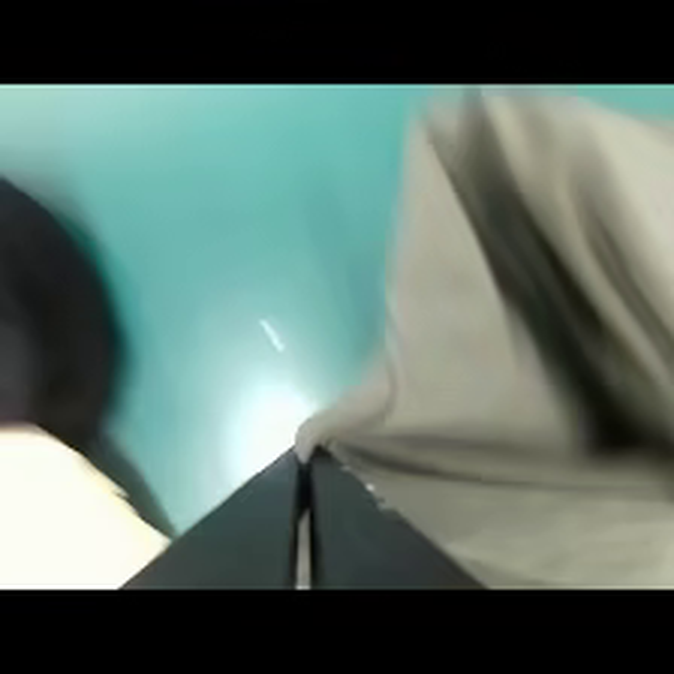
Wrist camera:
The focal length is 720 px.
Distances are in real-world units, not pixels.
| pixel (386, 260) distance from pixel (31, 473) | 244 mm |
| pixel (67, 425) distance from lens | 417 mm |
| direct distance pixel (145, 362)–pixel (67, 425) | 63 mm |
